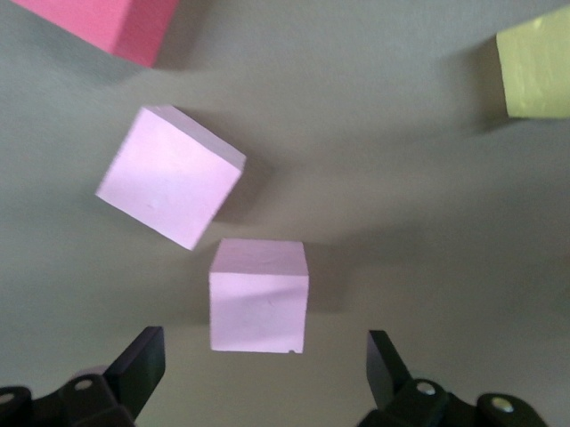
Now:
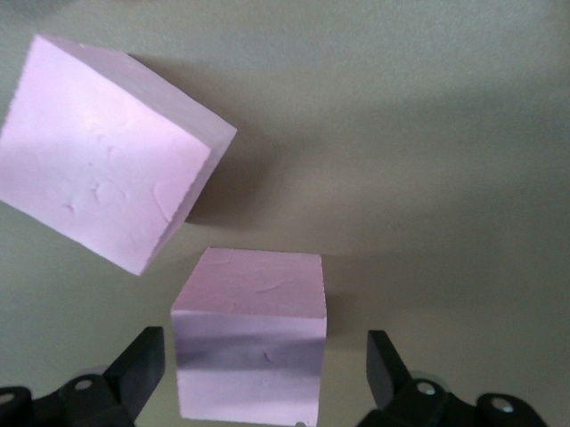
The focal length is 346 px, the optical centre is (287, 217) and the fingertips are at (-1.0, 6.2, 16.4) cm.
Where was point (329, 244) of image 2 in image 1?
[308, 233]
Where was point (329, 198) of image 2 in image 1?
[307, 202]
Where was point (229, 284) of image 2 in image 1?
[243, 258]
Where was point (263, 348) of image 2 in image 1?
[267, 297]
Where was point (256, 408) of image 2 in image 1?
[261, 341]
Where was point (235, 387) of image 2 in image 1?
[248, 326]
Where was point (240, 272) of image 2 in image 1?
[250, 252]
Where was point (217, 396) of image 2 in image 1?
[236, 333]
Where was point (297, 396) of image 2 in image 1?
[289, 331]
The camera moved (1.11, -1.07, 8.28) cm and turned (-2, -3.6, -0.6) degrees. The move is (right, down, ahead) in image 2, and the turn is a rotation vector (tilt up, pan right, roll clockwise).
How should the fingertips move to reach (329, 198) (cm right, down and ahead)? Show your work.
Same point in image 1: (307, 202)
Lens distortion: small
With the camera's turn undone = (307, 202) rotated by (2, 3.6, 0.6) degrees = (329, 190)
Disparity in y = 190 - 198 = -8 px, too small to triangulate
Estimated depth ~ 18.0 cm
Right of the camera = (x - centre x) * depth / focal length = (329 - 287) * 18.0 / 346 = 2.2 cm
Down from the camera = (y - centre y) * depth / focal length = (198 - 217) * 18.0 / 346 = -1.0 cm
Offset = (right, down, depth) - fingertips = (2.2, -1.0, 18.0) - (-1.0, 6.2, 16.4) = (3.2, -7.2, 1.6) cm
Between the fingers? no
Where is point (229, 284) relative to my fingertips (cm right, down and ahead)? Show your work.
Same point in image 1: (243, 258)
Lens distortion: small
With the camera's turn undone = (243, 258) rotated by (2, 3.6, 0.6) degrees = (265, 245)
Disparity in y = 245 - 284 = -39 px
Pixels from centre = 245 - 217 = 28 px
Depth = (focal length * move down - pixels from centre * move ahead) / disparity = (346 * (-1.07) - 28 * 8.28) / (-39) = (-370.22 - 231.84) / (-39) = -602.06 / (-39) = 15.4 cm
Right of the camera = (x - centre x) * depth / focal length = (229 - 287) * 15.4 / 346 = -2.6 cm
Down from the camera = (y - centre y) * depth / focal length = (284 - 217) * 15.4 / 346 = 3.0 cm
Offset = (right, down, depth) - fingertips = (-2.6, 3.0, 15.4) - (-1.0, 6.2, 16.4) = (-1.6, -3.2, -1.0) cm
Between the fingers? no
